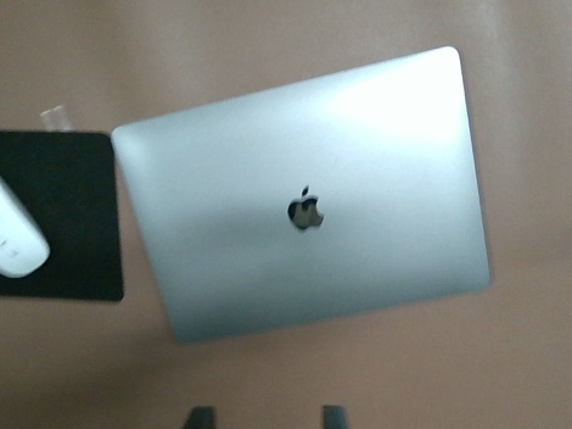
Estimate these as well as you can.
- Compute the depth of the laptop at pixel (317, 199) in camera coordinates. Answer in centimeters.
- 41.9 cm
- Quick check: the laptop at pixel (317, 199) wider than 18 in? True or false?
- false
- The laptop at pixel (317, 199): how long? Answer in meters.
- 0.302 m
